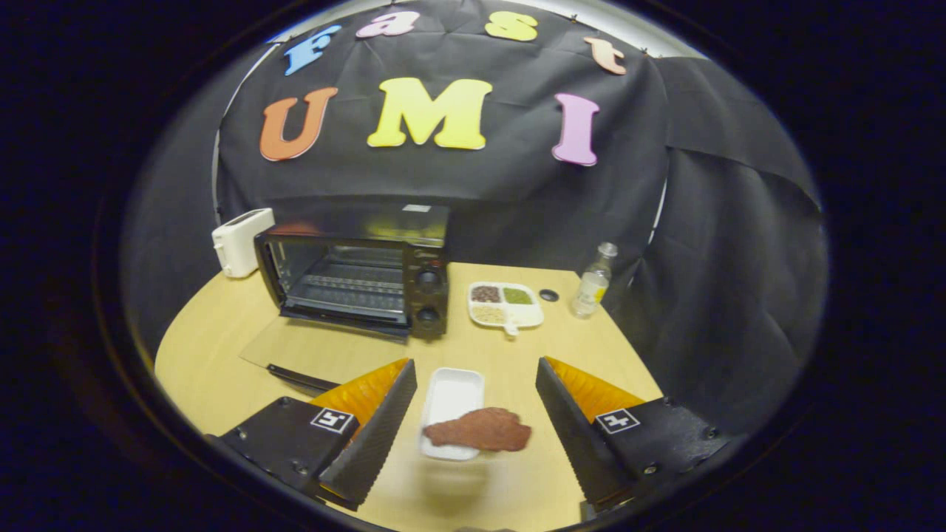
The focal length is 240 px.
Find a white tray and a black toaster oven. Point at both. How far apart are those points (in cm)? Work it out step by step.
White tray: at (523, 315), depth ≈ 49.6 cm
Black toaster oven: at (352, 261), depth ≈ 53.5 cm
Difference across the image ≈ 43.3 cm
Depth difference = 53.5 − 49.6 = 3.9 cm
Distance = √(difference across the image² + depth difference²) = √(43.3² + 3.9²) = 43.5 cm
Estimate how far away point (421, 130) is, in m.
0.57
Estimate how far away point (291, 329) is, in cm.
35.2
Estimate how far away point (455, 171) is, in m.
0.65
